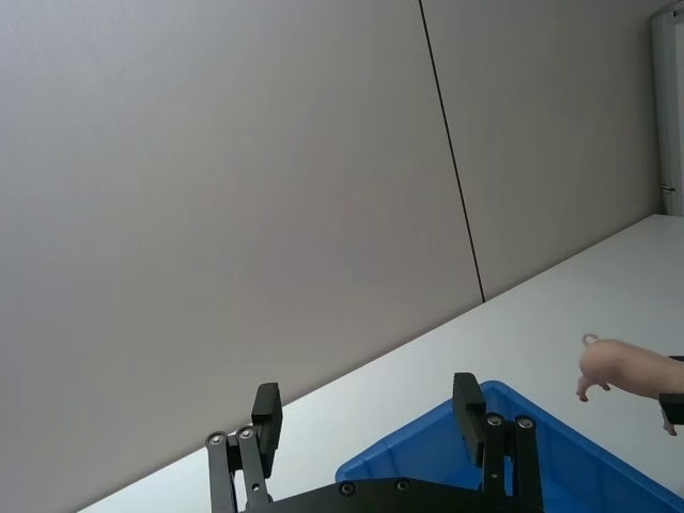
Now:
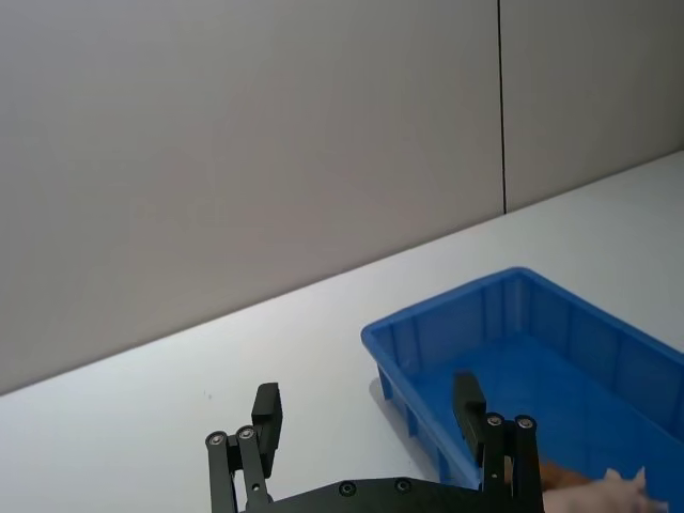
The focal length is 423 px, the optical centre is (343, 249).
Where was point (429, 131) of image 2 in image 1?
[396, 236]
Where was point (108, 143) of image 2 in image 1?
[80, 290]
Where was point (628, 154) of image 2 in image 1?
[596, 228]
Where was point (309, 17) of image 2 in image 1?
[268, 150]
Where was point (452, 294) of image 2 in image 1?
[427, 419]
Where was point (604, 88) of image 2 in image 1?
[559, 172]
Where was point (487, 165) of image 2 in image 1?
[459, 258]
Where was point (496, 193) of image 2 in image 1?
[472, 284]
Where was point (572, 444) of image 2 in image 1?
out of view
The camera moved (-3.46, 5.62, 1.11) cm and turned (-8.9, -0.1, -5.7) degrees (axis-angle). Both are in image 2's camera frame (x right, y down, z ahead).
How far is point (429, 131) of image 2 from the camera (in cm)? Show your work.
Match in image 1: (396, 236)
Lens distortion: small
Corrected for the turn = (396, 236) rotated by (8.9, 0.1, 5.7) degrees = (402, 175)
Parallax in y = 175 - 131 = 44 px
Pixels from centre = 175 - 249 = -74 px
Depth = (focal length * move down - pixels from centre * move ahead) / parallax = (423 * 5.62 - (-74) * 1.11) / 44 = (2377.26 - (-82.14)) / 44 = 2459.4 / 44 = 55.9 cm
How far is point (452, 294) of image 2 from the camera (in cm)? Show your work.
Match in image 1: (427, 419)
Lens distortion: small
Corrected for the turn = (427, 419) rotated by (8.9, 0.1, 5.7) degrees = (410, 354)
Parallax in y = 354 - 294 = 60 px
Pixels from centre = 354 - 249 = 105 px
Depth = (focal length * move down - pixels from centre * move ahead) / parallax = (423 * 5.62 - 105 * 1.11) / 60 = (2377.26 - 116.55) / 60 = 2260.71 / 60 = 37.7 cm
